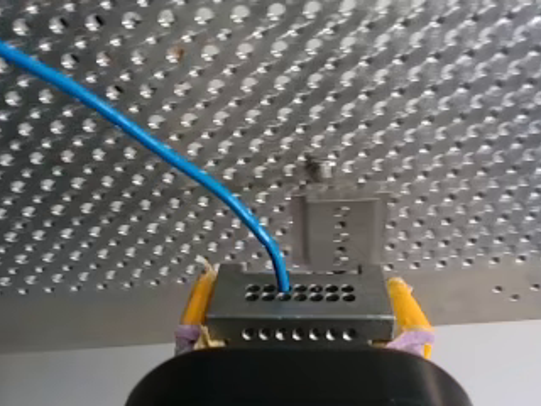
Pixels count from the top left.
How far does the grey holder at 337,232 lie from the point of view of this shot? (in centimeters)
22.6
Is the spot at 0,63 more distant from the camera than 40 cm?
No.
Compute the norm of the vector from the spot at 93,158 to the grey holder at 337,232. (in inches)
7.3
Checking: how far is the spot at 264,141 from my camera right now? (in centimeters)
32.9
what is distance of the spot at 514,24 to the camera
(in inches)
11.4
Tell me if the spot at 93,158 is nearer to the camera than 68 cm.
Yes.
